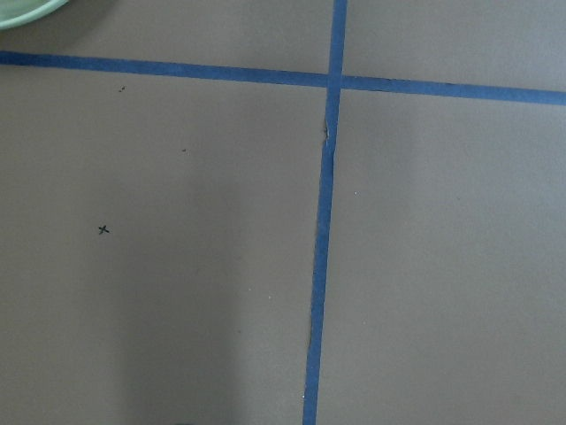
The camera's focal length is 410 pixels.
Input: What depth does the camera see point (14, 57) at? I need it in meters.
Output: 0.306m
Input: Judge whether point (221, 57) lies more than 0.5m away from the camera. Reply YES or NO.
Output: NO
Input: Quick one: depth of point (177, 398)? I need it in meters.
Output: 0.315m
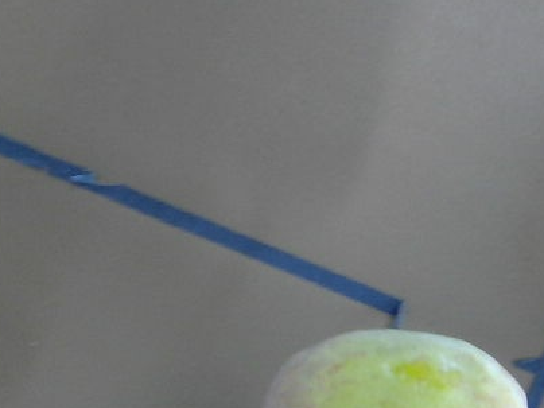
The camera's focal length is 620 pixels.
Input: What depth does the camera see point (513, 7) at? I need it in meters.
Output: 0.342m
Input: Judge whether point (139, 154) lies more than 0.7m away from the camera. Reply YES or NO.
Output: NO
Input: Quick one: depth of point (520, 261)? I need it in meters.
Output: 0.345m
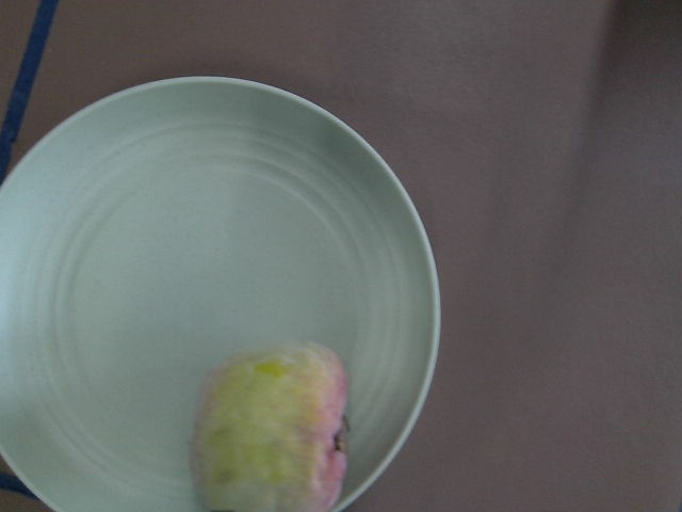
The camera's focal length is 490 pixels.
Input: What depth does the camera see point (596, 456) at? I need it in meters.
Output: 0.253m
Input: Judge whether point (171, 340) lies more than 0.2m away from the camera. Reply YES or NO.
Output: YES
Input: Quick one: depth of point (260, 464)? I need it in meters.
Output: 0.186m
